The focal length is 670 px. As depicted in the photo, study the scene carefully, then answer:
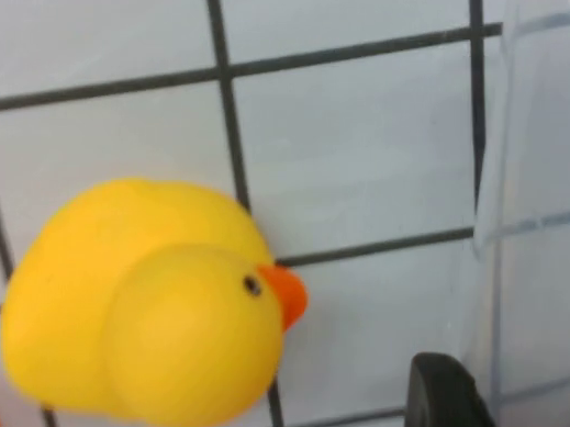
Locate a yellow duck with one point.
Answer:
(143, 304)

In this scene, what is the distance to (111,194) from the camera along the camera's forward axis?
0.430ft

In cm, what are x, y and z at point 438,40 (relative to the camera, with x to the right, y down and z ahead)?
(3.0, -3.4, 13.3)

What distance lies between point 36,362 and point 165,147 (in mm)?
49

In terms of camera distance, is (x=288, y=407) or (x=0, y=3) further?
(x=288, y=407)

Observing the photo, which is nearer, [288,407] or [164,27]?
[164,27]

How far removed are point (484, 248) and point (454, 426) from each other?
2.13 inches

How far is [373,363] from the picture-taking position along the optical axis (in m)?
0.152

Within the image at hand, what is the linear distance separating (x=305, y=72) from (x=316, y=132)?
12 millimetres

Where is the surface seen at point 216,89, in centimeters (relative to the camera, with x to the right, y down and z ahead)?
(-1.3, -2.4, 13.1)

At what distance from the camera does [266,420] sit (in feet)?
0.508

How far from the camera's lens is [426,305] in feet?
0.490

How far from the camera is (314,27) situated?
0.130m

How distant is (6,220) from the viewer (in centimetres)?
13.5

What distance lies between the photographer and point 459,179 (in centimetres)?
14.1

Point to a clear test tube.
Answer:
[554, 179]

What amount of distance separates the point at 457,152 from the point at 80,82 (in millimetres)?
76

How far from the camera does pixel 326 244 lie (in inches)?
5.62
